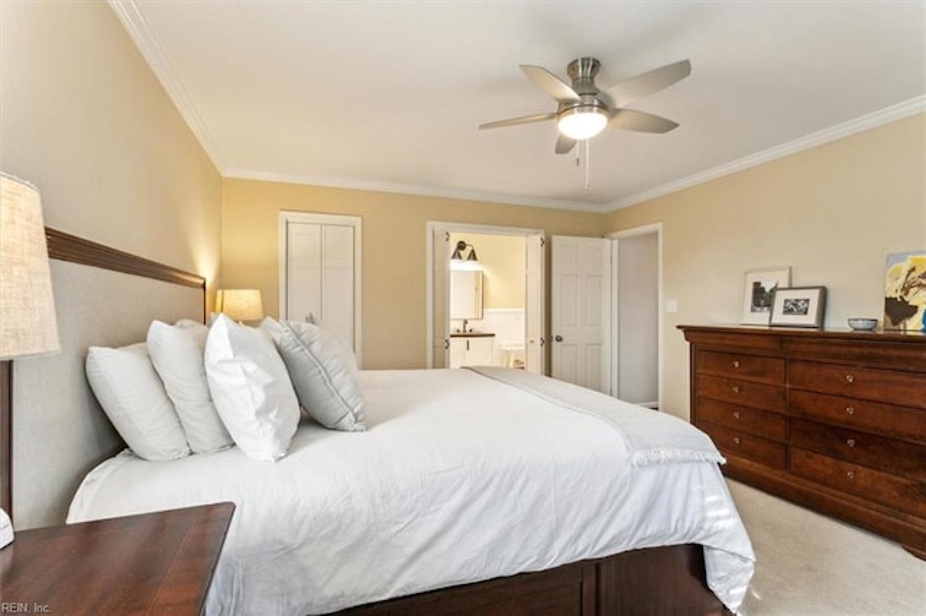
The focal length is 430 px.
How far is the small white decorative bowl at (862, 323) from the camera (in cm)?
255.5
